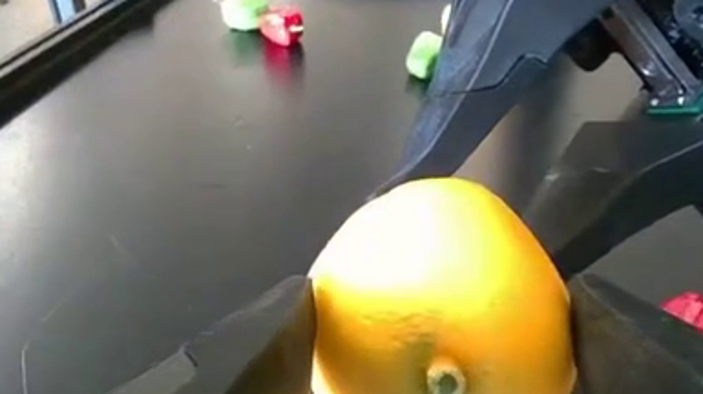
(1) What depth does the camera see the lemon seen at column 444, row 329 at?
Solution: 9 centimeters
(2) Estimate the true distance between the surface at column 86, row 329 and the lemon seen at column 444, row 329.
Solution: 21 centimeters
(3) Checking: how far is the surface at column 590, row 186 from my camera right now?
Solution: 15 centimeters
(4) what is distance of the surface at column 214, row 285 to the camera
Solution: 28 centimeters
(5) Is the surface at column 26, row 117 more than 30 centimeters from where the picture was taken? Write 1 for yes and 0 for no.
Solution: 1
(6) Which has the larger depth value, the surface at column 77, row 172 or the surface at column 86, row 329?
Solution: the surface at column 77, row 172
